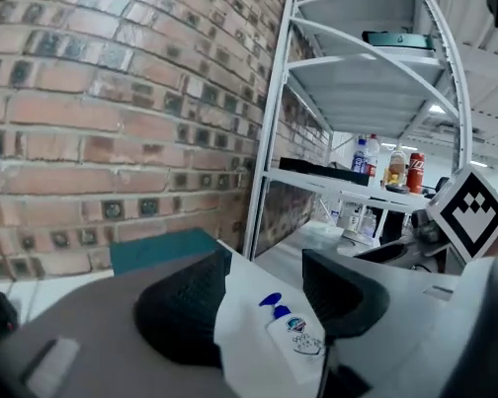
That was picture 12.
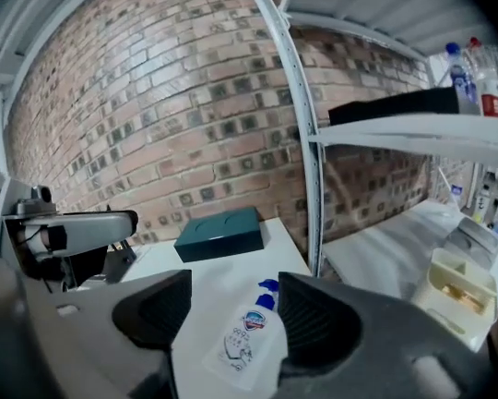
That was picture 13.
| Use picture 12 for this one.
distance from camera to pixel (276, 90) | 42.7cm. |
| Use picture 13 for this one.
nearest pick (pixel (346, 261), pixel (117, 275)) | Pixel (117, 275). |
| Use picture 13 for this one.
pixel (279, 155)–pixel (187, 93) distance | 34.2cm. |
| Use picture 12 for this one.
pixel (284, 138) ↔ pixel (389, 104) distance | 53.4cm. |
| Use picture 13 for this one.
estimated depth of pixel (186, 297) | 7.7cm. |
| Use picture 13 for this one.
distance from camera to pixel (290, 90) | 36.1cm. |
